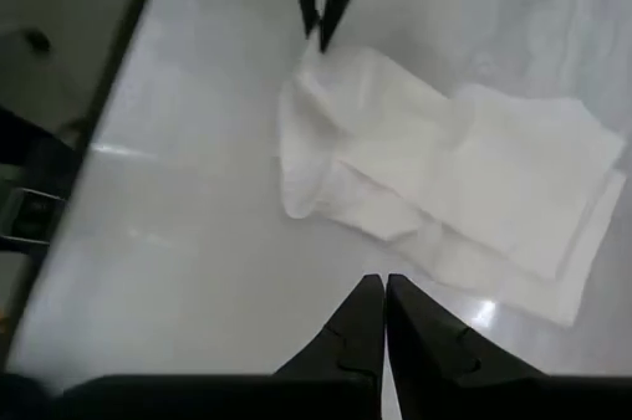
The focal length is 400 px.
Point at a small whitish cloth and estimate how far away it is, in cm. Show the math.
Pixel: (470, 175)
Edges: (280, 113), (607, 225)
Span in pixels = √((607 - 280)² + (225 - 113)²) = 346 px
Actual span ≈ 28.1 cm
Depth = focal length · actual span / span in pixels = 400 · 28.1 / 346 = 32.5 cm
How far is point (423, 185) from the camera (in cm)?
33.1
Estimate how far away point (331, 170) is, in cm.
34.2
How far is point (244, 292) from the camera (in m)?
0.336
